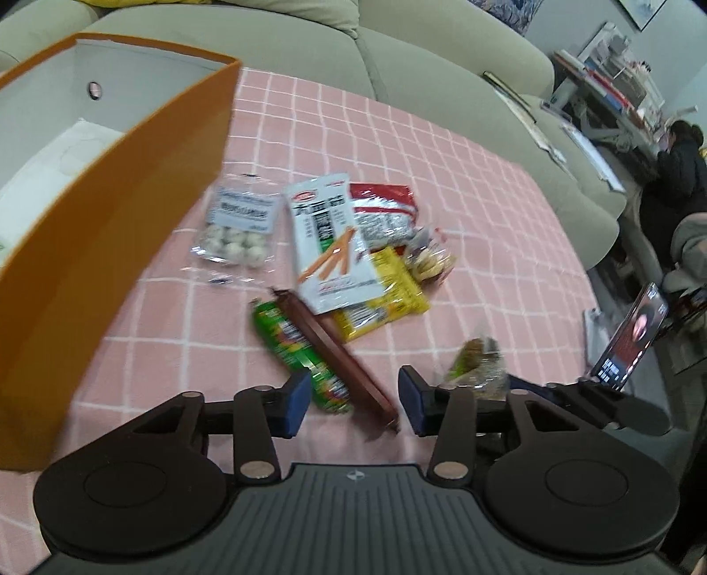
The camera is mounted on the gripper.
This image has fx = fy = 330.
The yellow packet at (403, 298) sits 26.8cm from the camera.
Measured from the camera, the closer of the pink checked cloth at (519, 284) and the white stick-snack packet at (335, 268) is the white stick-snack packet.
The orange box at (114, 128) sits 24.0cm from the camera.
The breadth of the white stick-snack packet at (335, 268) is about 5.3cm.
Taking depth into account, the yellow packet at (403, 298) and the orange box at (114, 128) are 34.1cm apart.
